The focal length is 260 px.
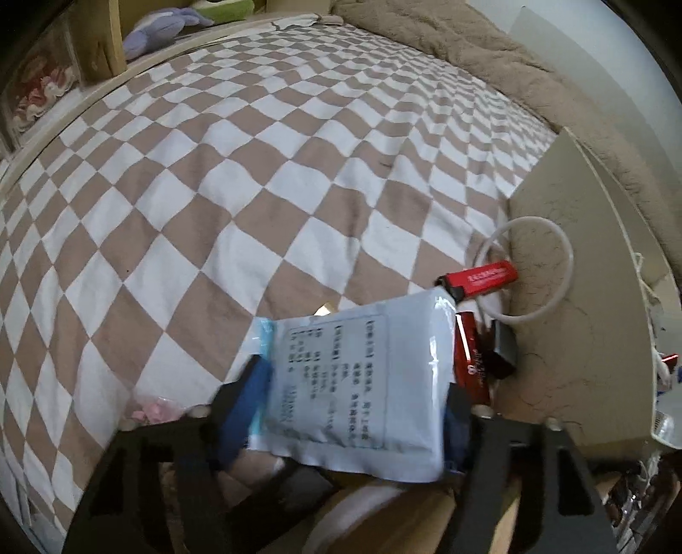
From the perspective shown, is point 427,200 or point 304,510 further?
point 427,200

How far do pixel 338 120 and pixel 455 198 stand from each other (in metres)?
0.134

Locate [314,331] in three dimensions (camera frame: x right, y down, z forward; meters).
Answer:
(-0.010, 0.016, 0.107)

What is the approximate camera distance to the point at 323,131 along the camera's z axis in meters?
0.200

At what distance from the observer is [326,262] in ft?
0.485

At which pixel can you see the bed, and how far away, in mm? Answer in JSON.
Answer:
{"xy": [256, 171], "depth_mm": 162}

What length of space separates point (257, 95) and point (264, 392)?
10.79 inches

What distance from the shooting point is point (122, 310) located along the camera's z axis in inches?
4.11

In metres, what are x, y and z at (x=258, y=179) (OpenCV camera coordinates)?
(-0.054, -0.076, 0.160)

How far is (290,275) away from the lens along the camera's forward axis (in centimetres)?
13.9

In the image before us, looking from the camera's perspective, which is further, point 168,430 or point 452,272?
point 452,272

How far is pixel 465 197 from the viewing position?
214 mm

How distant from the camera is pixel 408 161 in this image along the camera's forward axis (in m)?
0.203

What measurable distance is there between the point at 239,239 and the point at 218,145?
0.093 meters

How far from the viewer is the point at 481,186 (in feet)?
0.751

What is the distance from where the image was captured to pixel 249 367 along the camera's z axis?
0.100 metres

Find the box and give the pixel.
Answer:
[567,239]

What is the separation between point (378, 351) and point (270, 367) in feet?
0.166
